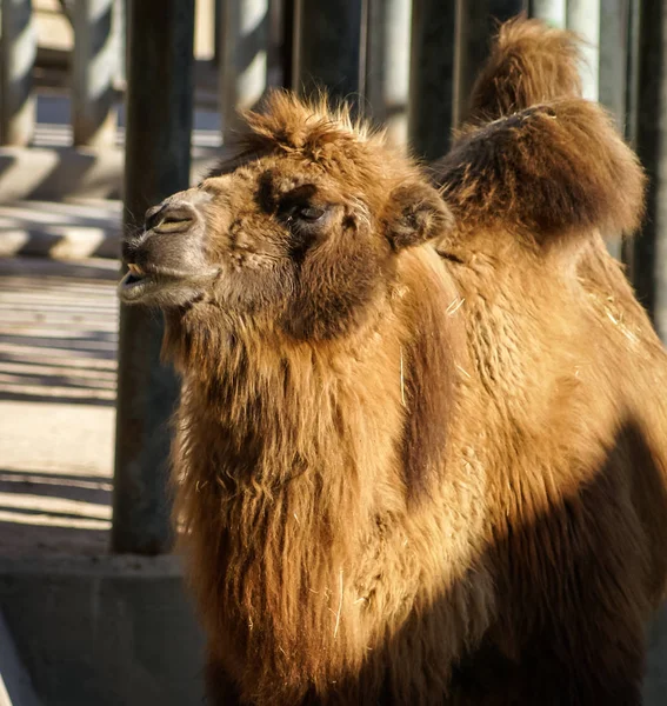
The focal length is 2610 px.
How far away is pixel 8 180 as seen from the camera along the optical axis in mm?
38469

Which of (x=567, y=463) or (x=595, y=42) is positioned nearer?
(x=567, y=463)

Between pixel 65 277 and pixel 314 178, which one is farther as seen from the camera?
pixel 65 277

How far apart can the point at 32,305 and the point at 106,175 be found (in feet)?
42.7

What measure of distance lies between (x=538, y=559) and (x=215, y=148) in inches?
1400

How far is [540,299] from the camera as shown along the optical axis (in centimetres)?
790

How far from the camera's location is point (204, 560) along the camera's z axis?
270 inches

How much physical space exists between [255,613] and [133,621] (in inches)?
151

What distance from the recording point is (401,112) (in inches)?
1046

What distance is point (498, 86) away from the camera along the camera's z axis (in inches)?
396

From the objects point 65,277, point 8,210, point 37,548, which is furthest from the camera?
point 8,210

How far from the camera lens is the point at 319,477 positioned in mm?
6672

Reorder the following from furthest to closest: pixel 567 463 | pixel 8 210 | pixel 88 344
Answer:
1. pixel 8 210
2. pixel 88 344
3. pixel 567 463

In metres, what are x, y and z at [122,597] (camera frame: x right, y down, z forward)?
(-0.84, 0.98, 10.45)

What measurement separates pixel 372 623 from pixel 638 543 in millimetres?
1123

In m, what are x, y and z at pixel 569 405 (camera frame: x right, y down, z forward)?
(0.69, 0.15, 7.59)

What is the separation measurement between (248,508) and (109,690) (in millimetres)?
3957

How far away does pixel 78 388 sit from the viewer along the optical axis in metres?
19.7

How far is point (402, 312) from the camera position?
23.1 feet

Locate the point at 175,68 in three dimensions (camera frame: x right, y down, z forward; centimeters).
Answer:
(-63, -113, 1035)

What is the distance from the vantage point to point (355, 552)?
22.4 feet

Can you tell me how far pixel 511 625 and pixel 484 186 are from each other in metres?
1.53

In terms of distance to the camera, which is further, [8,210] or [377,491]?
[8,210]
